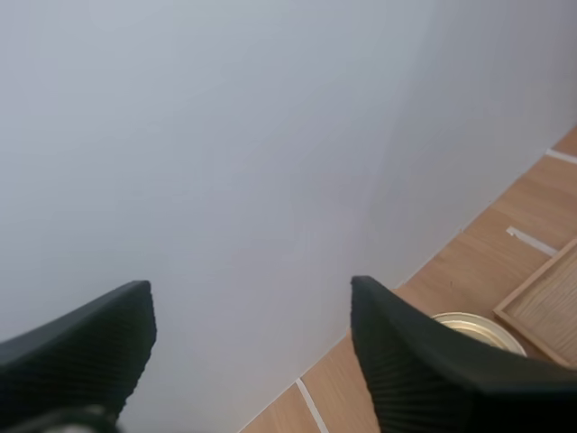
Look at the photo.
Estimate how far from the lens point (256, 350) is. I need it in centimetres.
55.9
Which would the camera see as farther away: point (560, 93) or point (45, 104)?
point (560, 93)
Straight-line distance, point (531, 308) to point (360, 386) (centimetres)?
28.1
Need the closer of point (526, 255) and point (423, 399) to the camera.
point (423, 399)
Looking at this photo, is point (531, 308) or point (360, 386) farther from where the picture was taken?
point (360, 386)
